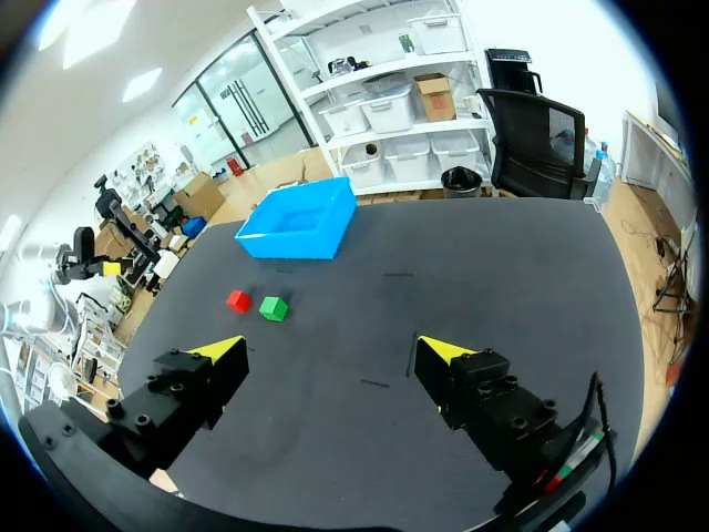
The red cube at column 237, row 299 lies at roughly 16 in from the camera.
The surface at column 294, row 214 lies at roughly 23 in from the camera.
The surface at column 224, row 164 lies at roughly 159 in from the camera.
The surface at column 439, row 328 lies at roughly 10 in from the camera.
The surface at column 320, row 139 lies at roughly 57 in from the camera.
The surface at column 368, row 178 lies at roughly 62 in from the camera.
